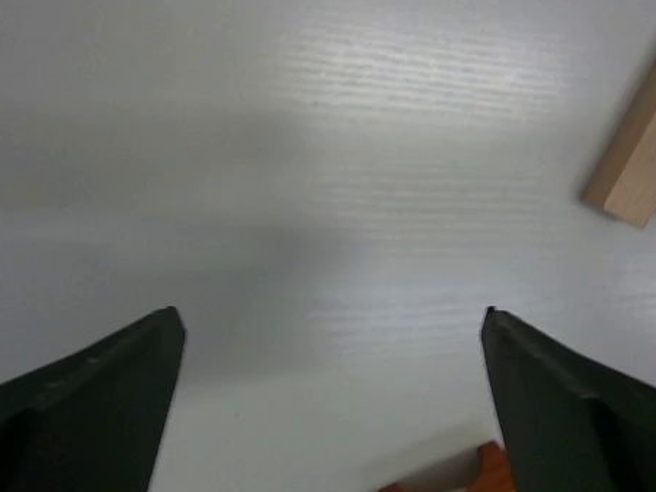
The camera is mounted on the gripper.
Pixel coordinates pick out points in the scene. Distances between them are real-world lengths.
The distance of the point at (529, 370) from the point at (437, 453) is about 15.6 centimetres.
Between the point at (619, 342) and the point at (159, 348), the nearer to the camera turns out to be the point at (159, 348).
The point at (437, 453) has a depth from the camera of 24.8 centimetres.
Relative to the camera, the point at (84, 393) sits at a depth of 9.9 centimetres.
